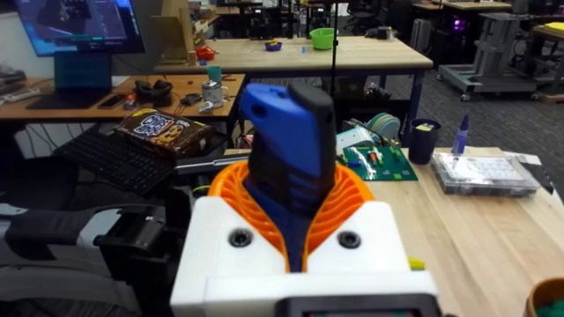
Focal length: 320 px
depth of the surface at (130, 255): 36 centimeters.
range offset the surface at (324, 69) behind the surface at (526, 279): 140 centimeters.
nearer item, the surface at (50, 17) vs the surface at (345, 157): The surface at (345, 157).
